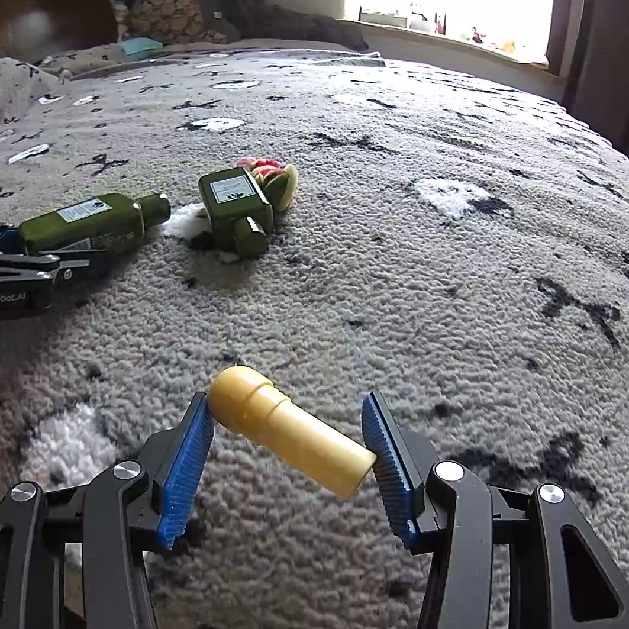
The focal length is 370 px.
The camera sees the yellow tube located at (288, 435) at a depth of 10.0 centimeters.
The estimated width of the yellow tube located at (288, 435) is 1.6 centimeters.
